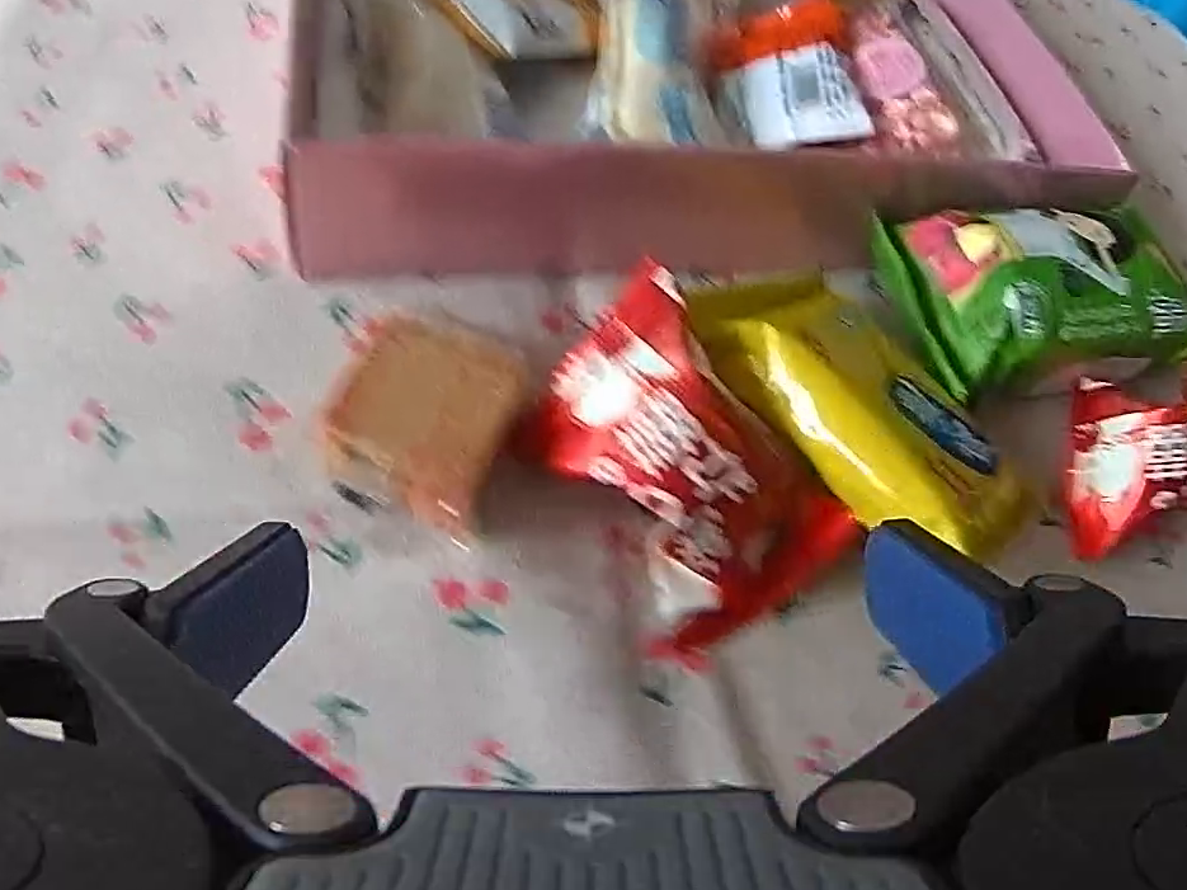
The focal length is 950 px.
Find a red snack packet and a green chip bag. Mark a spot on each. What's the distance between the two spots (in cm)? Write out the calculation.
Red snack packet: at (631, 409), depth ≈ 19.1 cm
Green chip bag: at (1012, 300), depth ≈ 21.8 cm
Gap across the image ≈ 9.9 cm
Depth gap = 21.8 - 19.1 = 2.7 cm
Total distance = √(gap across the image² + depth gap²) = √(9.9² + 2.7²) = 10.3 cm
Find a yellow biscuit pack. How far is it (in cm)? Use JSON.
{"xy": [808, 357], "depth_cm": 20.3}
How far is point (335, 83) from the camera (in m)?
0.27
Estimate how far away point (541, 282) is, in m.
0.25
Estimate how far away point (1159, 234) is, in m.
0.32
